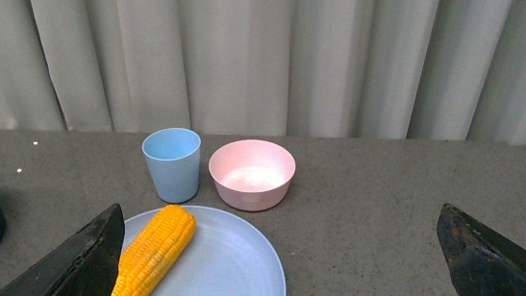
[request] Please find the distance between the corn and the gripper's fingertips. Give it in inches. Answer in JSON.
[reply] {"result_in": 13.4}
